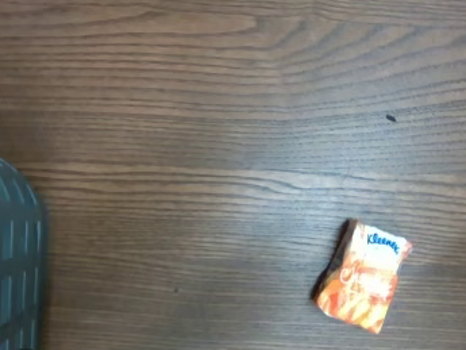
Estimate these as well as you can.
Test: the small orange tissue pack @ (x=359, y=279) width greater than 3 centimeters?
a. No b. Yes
b
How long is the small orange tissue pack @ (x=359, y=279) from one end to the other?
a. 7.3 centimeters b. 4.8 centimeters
a
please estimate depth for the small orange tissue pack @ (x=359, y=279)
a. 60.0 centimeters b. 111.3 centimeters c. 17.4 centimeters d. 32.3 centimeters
d
